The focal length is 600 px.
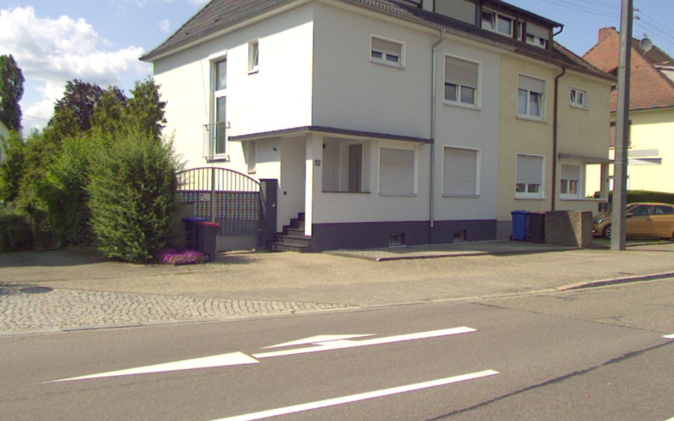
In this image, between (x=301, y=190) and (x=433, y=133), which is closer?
(x=301, y=190)

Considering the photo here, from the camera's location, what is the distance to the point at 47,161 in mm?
19983

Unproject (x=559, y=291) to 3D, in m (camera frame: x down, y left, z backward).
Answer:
(1.41, -3.98, -11.11)

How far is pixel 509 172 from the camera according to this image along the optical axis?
73.0 ft

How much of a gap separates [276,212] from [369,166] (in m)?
2.99

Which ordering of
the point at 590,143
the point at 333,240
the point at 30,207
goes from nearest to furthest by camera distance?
1. the point at 333,240
2. the point at 30,207
3. the point at 590,143

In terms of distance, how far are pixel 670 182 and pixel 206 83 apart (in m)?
26.4

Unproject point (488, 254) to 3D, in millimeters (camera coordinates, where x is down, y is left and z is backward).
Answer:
(1152, -4071, -16587)

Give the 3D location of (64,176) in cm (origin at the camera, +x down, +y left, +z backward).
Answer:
(-89, 741, -1606)

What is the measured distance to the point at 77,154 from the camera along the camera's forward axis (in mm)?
16421

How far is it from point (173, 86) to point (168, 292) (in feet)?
46.1

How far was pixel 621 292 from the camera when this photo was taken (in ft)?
36.5

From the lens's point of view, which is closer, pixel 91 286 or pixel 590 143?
pixel 91 286

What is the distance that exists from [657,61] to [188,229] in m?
33.6

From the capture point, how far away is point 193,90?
20877 mm

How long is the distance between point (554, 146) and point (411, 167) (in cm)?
843

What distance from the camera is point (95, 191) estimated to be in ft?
43.0

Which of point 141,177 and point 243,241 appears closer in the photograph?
point 141,177

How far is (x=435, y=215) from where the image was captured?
19425 millimetres

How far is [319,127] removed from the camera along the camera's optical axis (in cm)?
1563

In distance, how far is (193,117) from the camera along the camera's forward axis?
20881 mm

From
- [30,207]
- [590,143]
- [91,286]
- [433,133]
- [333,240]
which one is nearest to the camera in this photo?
[91,286]

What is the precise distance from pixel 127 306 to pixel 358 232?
31.3ft
